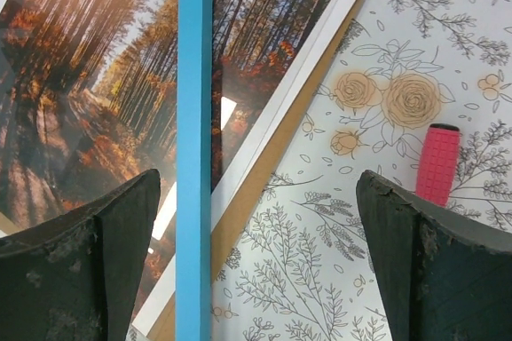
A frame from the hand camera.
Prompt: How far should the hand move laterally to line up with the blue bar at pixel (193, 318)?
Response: Left by 48 mm.

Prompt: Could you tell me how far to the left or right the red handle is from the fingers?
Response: Right by 117 mm.

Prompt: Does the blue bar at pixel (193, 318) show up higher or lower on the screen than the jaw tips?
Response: Lower.

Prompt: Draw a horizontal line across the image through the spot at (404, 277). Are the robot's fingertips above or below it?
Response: Above.

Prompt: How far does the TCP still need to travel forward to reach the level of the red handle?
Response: 50 mm.

